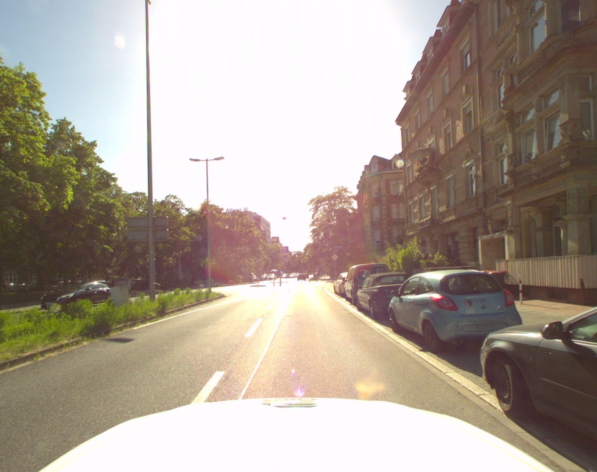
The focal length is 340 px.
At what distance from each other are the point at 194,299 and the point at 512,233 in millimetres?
14449

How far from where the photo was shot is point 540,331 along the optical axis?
2869mm

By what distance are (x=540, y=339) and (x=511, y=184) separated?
13552 mm

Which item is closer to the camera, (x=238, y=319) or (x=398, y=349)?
(x=398, y=349)

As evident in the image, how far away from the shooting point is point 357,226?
239 ft

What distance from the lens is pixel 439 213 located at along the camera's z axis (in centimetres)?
2492

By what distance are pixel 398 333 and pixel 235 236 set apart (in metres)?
57.8

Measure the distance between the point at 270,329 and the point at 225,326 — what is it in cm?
137

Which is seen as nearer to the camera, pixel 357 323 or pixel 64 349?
pixel 64 349

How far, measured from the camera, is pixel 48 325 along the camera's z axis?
7397 millimetres

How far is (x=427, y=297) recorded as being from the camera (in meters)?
6.48

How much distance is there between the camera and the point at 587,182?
1119 centimetres

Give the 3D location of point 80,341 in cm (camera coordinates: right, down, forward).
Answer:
(-485, 231, 703)

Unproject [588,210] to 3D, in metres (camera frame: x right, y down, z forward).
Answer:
(9.12, -0.73, 11.13)

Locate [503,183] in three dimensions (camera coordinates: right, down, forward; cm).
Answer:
(1025, -252, 1769)

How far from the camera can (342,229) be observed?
64.3 metres

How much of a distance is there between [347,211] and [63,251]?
51680 millimetres

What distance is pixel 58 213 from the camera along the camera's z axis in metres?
29.4

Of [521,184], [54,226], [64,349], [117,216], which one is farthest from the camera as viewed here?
[117,216]

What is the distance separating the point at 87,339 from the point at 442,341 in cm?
756

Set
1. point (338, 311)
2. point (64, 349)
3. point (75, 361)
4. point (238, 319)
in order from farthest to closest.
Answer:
point (338, 311) → point (238, 319) → point (64, 349) → point (75, 361)

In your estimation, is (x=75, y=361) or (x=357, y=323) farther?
(x=357, y=323)

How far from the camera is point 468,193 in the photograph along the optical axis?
20.9 meters
